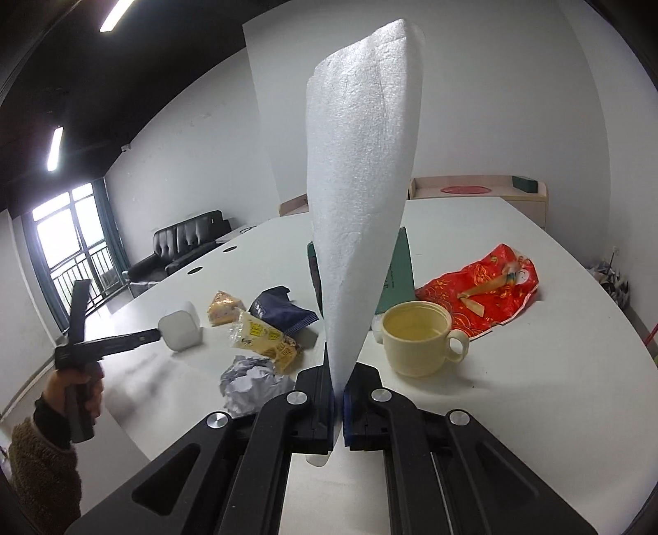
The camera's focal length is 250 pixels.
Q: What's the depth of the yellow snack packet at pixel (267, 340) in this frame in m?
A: 0.26
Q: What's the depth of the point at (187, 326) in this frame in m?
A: 0.34
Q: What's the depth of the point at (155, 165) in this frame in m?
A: 2.61
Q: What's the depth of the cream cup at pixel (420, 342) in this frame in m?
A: 0.20
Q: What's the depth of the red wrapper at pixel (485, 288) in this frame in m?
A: 0.32
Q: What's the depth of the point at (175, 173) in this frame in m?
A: 2.53
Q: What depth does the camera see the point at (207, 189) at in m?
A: 2.46
